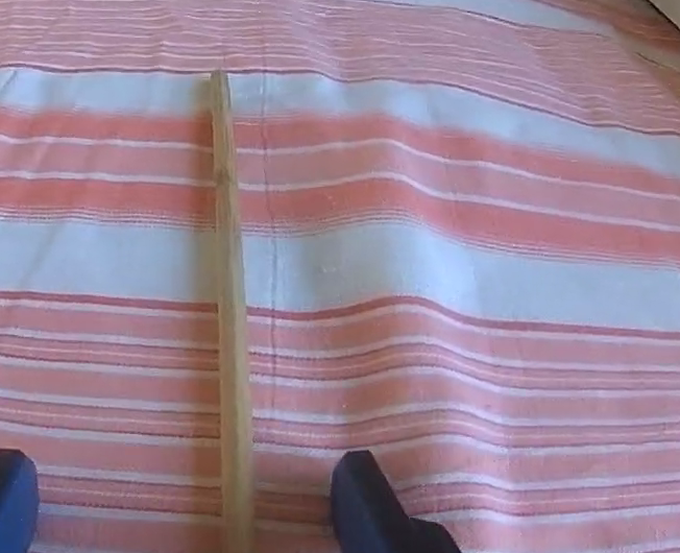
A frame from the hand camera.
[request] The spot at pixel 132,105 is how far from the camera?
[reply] 0.202 metres.
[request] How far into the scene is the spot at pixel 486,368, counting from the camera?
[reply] 0.152 metres.
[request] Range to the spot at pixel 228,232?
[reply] 0.169 metres.
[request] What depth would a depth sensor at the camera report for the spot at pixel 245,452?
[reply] 0.126 metres.
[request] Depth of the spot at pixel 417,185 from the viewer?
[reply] 0.193 metres.
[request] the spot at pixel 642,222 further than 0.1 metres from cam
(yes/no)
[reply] Yes.
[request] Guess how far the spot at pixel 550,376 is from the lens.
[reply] 0.155 metres.
